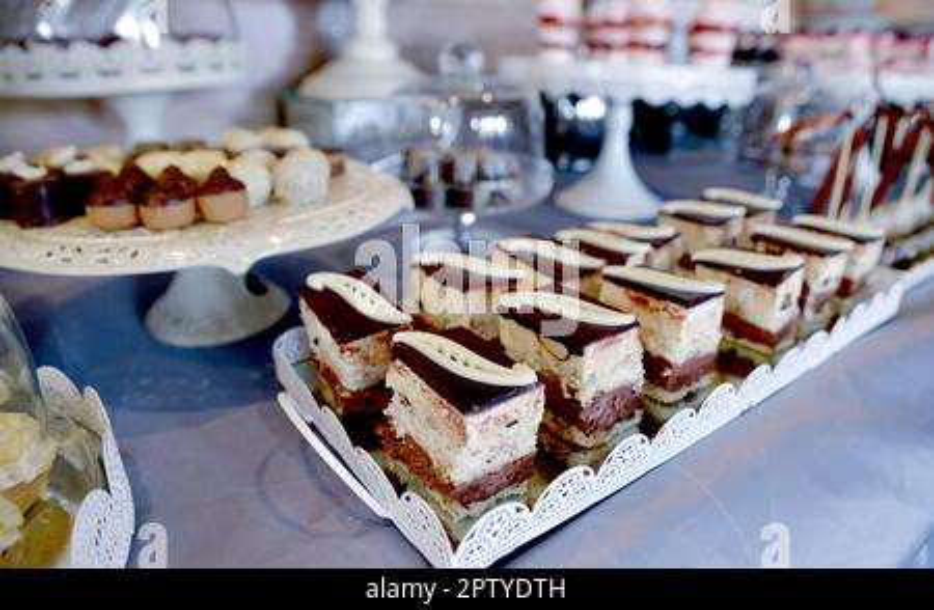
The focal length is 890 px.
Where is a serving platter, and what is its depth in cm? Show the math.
Pixel: (571, 482)
Endpoints: (353, 488), (895, 314)
Apparent size = sqrt((895 - 353)**2 + (488 - 314)**2) = 569 px
Physical size ~ 32.8 cm
Depth = focal length * physical size / apparent size = 890 * 32.8 / 569 = 51.3 cm
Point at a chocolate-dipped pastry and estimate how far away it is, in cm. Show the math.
Pixel: (169, 202)
Endpoints: (152, 229), (187, 177)
Apparent size = sqrt((187 - 152)**2 + (229 - 177)**2) = 63 px
Physical size ~ 4.1 cm
Depth = focal length * physical size / apparent size = 890 * 4.1 / 63 = 57.9 cm
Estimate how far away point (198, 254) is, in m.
0.551
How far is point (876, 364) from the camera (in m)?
0.649
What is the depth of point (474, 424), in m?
0.450
